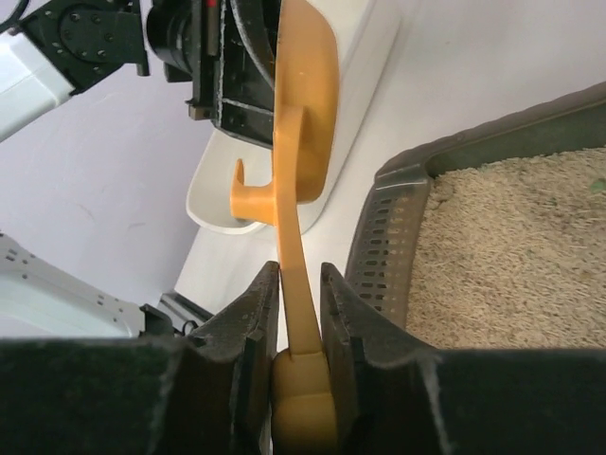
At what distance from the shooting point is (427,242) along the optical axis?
361 millimetres

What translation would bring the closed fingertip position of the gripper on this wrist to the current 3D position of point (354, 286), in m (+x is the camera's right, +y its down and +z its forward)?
(0.045, 0.036, 0.183)

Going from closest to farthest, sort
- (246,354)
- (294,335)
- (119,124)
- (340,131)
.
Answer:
(246,354) < (294,335) < (340,131) < (119,124)

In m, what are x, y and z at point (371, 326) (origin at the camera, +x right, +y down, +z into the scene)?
(0.016, 0.024, 0.091)

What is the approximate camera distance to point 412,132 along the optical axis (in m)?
0.454

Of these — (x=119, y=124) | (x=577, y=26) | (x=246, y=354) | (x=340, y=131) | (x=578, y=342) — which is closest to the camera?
(x=246, y=354)

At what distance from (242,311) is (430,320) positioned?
0.899 ft

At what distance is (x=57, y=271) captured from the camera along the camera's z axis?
41.6cm

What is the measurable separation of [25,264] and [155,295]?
1.489 feet

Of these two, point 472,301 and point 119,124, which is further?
point 119,124

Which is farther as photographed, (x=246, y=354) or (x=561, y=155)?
(x=561, y=155)

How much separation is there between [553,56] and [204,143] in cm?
68.0

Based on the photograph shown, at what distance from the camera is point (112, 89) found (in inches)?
28.27

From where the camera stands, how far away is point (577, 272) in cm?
25.7

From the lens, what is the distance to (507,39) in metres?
0.402

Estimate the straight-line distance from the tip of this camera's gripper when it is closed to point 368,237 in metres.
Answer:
0.204

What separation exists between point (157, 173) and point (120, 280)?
0.237 m

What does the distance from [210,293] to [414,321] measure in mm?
432

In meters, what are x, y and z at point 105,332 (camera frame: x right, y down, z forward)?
(-0.238, 0.125, 0.436)

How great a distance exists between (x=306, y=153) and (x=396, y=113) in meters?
0.360

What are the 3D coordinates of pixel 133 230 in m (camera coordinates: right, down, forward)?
(-0.365, 0.007, 0.776)

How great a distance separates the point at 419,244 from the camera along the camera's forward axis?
364 millimetres

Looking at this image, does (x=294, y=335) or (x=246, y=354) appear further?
(x=294, y=335)

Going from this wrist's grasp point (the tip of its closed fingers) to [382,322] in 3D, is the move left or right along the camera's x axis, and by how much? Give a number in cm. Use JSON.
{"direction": "right", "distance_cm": 2.1}

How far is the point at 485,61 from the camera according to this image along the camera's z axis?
41.3cm

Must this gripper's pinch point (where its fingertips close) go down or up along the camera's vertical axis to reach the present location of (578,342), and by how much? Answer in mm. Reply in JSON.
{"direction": "down", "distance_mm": 61}

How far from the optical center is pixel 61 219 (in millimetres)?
696
